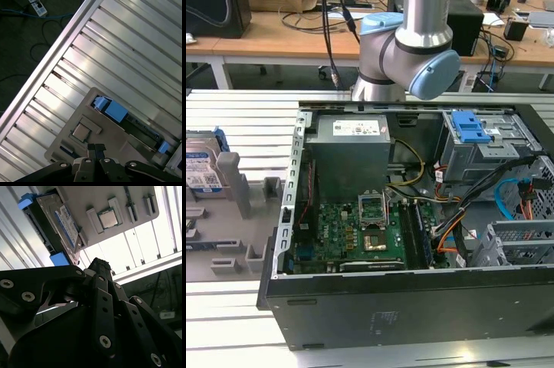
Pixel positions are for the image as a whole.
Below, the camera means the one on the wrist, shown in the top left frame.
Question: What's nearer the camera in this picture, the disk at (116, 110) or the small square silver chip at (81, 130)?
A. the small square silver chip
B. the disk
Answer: B.

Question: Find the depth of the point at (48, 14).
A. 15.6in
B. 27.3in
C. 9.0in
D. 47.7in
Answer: D.

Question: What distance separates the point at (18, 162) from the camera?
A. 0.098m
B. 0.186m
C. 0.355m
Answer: C.

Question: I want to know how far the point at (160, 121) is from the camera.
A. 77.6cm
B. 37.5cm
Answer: B.

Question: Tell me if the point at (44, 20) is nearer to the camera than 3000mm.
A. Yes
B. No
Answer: A.

